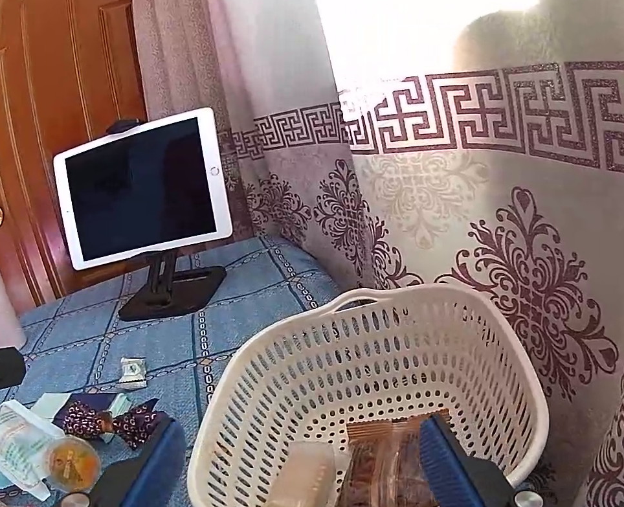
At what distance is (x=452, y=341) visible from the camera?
9.48 inches

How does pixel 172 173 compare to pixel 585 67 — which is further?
pixel 172 173

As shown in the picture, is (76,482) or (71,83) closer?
(76,482)

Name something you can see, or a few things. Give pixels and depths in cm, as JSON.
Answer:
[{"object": "white basket", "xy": [519, 370], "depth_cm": 15.9}]

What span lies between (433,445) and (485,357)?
0.439 ft

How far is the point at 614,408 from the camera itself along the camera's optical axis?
0.504ft

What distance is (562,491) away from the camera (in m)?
0.20

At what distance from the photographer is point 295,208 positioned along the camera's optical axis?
22.30 inches

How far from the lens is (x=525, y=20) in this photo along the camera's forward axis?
15.4 cm

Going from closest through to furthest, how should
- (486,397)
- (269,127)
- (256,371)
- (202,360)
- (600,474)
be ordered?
(600,474) < (486,397) < (256,371) < (202,360) < (269,127)

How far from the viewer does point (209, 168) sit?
469 mm

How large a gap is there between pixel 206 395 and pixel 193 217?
0.785ft

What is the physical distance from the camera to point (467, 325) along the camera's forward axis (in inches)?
9.02

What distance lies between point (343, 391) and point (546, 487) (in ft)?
0.57

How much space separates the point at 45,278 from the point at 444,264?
114.1cm

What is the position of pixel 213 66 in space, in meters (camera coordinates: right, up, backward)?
(-0.170, 0.339, -0.643)

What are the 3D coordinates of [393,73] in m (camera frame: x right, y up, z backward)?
(0.051, 0.116, -0.233)

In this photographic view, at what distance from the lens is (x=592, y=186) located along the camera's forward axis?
15.2 cm
